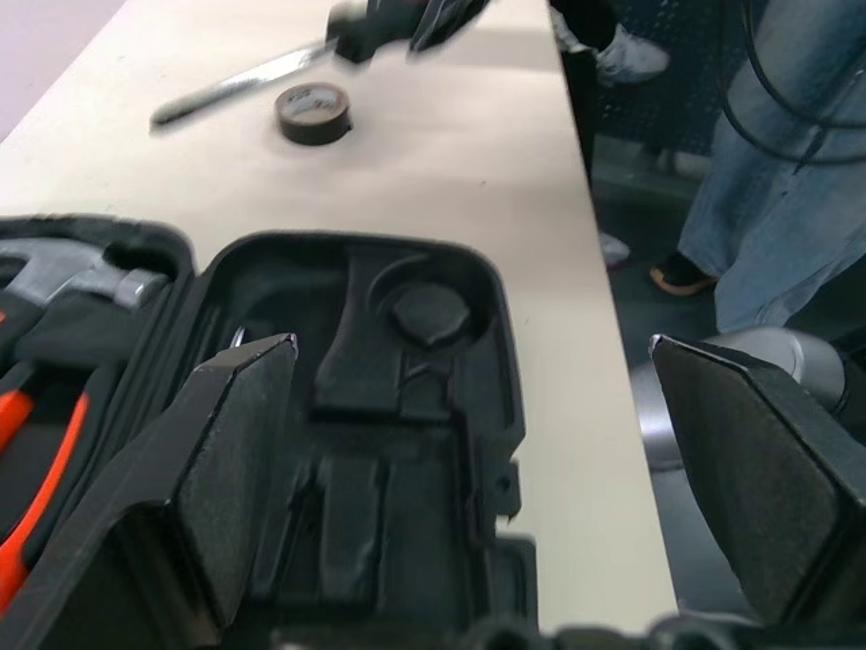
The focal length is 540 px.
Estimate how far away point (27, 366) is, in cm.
21.7
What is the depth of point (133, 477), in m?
0.06
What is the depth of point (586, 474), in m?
0.22
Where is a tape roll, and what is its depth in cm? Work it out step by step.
Location: (314, 115)
Endpoints: (277, 118), (348, 111)
Size in pixels = √((348 - 277)² + (118 - 111)²) = 71 px
True size ≈ 4.8 cm
Distance = focal length · true size / size in pixels = 540 · 4.8 / 71 = 36.5 cm
